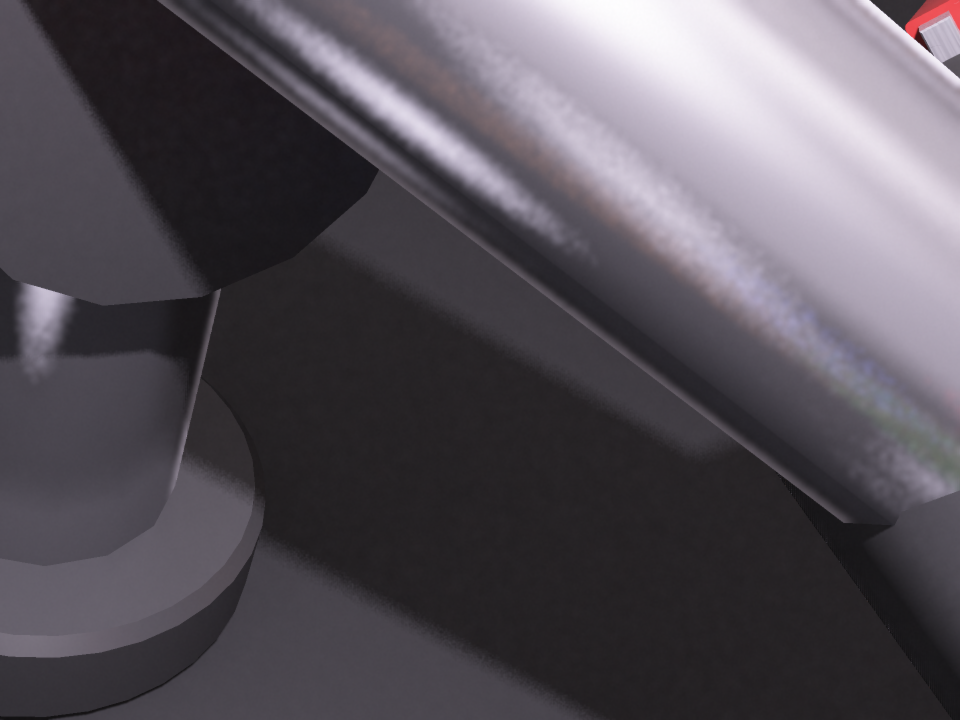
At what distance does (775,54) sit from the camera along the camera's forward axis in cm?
25.5

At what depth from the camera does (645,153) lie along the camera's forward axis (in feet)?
0.833

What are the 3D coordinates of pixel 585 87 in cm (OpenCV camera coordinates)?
(1.7, -4.3, 25.0)

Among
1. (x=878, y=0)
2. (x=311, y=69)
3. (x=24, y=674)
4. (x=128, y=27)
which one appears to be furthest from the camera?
(x=878, y=0)

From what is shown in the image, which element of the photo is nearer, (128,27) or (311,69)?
(311,69)

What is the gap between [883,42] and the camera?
27.0 centimetres

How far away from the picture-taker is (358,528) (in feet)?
1.706

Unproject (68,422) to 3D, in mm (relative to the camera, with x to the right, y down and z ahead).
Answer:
(-102, 16, 394)

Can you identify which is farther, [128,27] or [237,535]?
[237,535]

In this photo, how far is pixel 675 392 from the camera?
296mm

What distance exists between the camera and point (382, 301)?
1.996ft

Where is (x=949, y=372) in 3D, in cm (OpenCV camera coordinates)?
(7.9, 0.2, 26.7)

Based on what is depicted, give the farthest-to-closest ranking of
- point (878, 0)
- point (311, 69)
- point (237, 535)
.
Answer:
point (878, 0)
point (237, 535)
point (311, 69)

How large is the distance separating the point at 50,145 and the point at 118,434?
0.112 meters

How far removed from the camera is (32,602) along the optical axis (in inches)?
16.56

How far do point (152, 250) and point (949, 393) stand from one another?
6.71 inches

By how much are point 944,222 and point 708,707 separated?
278 millimetres

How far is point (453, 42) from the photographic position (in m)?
0.248

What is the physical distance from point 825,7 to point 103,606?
0.260 meters

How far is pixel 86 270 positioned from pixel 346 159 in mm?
61

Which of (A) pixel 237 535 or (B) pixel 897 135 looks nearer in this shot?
(B) pixel 897 135

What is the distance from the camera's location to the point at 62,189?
321 mm

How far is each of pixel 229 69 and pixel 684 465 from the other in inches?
12.39
